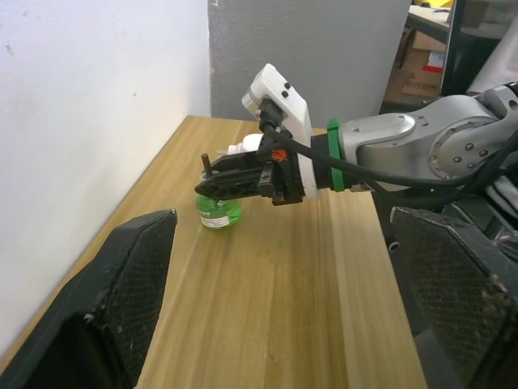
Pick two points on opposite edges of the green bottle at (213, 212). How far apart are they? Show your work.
True size ≈ 4.4 cm
Opposite edges: (198, 210), (239, 216)
Size in pixels = √((239 - 198)² + (216 - 210)²) = 41 px
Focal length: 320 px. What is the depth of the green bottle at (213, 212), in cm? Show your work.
Distance from the camera = focal length · true size / size in pixels = 320 · 4.4 / 41 = 34.3 cm
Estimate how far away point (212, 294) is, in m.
0.274
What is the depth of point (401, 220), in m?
0.098
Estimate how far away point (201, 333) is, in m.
0.245
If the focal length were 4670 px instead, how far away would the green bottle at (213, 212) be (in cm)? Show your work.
Distance from the camera = focal length · true size / size in pixels = 4670 · 4.4 / 41 = 501.2 cm
